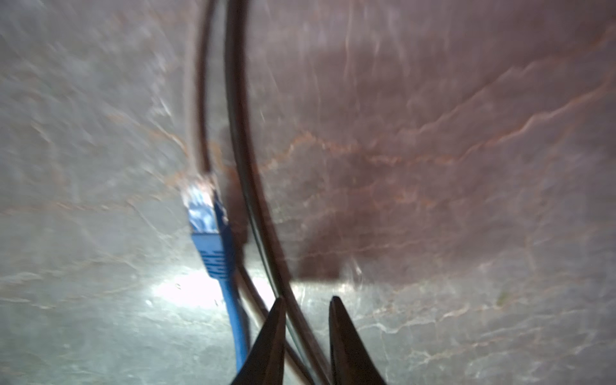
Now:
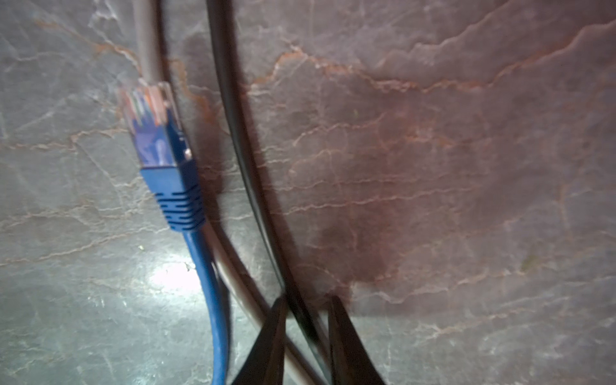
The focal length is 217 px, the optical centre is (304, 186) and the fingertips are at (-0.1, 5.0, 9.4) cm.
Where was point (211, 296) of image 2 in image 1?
[237, 328]
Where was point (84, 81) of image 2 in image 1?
[140, 158]
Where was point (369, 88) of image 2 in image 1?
[365, 162]
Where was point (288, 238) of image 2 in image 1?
[300, 279]
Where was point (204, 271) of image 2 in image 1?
[232, 308]
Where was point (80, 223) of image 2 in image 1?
[130, 267]
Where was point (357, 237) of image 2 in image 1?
[357, 278]
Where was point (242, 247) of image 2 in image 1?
[262, 286]
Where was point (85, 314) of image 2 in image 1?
[128, 342]
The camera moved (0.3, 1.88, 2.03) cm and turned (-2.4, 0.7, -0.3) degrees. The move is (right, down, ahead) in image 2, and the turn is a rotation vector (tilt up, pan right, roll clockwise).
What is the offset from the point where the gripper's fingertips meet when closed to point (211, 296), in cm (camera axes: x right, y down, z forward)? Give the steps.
In image 1: (237, 328)
Lens distortion: small
With the camera's turn undone = (237, 328) rotated by (2.4, -0.7, 0.3) degrees = (235, 316)
Shift in x = 235 - 211 = 24 px
Pixels from centre = 235 - 304 = -69 px
Depth = (focal length * move right - pixels from centre * move ahead) / shift = (217 * 0.3 - (-69) * 2.03) / 24 = (65.1 - (-140.07)) / 24 = 205.17 / 24 = 8.5 cm
Right of the camera ~ -3.7 cm
Down from the camera ~ 4.1 cm
Offset = (right, down, depth) - fingertips = (-3.7, 4.1, 8.5) - (-0.1, 5.0, 9.4) = (-3.6, -0.9, -0.9) cm
If I closed now, would that point be between the fingertips? maybe
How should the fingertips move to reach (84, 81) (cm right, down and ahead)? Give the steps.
In image 1: (140, 158)
Lens distortion: small
With the camera's turn undone = (140, 158) rotated by (2.4, -0.7, 0.3) degrees = (135, 148)
Shift in y = 148 - 81 = 67 px
Pixels from centre = 148 - 186 = -38 px
Depth = (focal length * move down - pixels from centre * move ahead) / shift = (217 * 1.88 - (-38) * 2.03) / 67 = (407.96 - (-77.14)) / 67 = 485.1 / 67 = 7.2 cm
Right of the camera ~ -7.4 cm
Down from the camera ~ -3.3 cm
Offset = (right, down, depth) - fingertips = (-7.4, -3.3, 7.2) - (-0.1, 5.0, 9.4) = (-7.3, -8.3, -2.2) cm
If I closed now, would that point be between the fingertips? no
